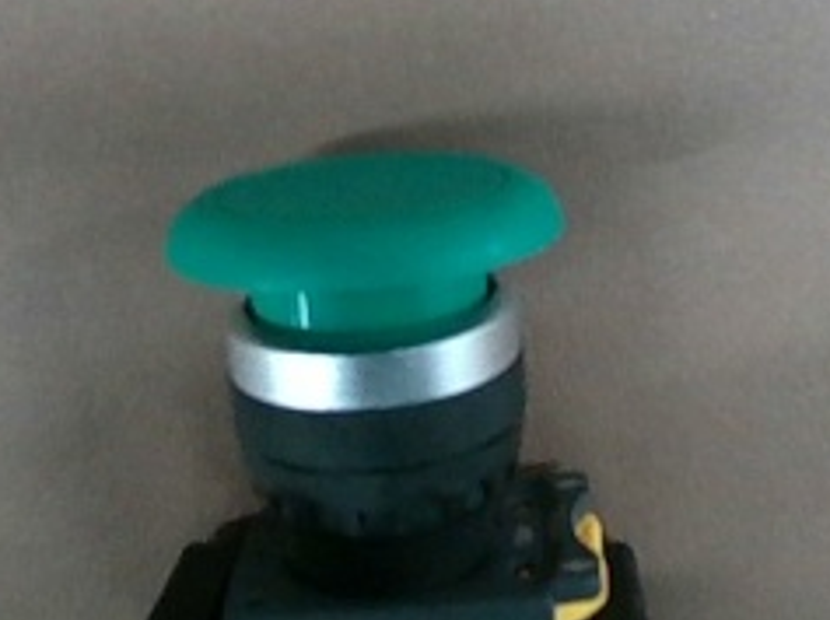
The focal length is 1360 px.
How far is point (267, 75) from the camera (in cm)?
15.3
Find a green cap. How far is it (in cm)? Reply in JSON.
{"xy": [365, 253], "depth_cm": 12.7}
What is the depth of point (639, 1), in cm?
15.2
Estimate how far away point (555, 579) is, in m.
0.13
